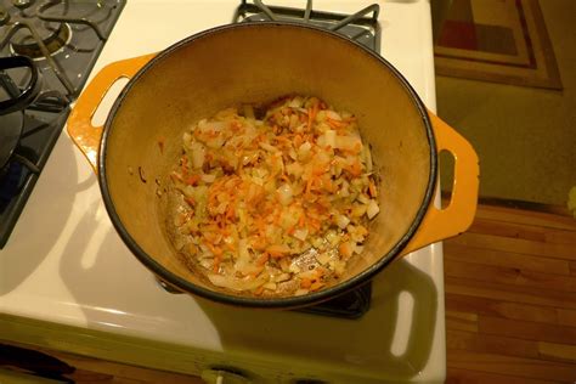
Question: distance from camera to the pot's side handle at <459, 191> (cm)? Digits only.
Answer: 54.8

Question: What's the depth of the pot rim at <266, 300> in this frame (cm)? Digits only.
Answer: 49.7

Question: What's the distance from my viewpoint to the gas burner at <43, 35> (cm)? Digits only.
Answer: 75.2

Question: Is the point at <399, 295> at less than 140 centimetres from the camera?
Answer: yes

Question: Tell me the distance between the camera and the point at <35, 272>. I need it in cm. Digits only.
Answer: 62.7

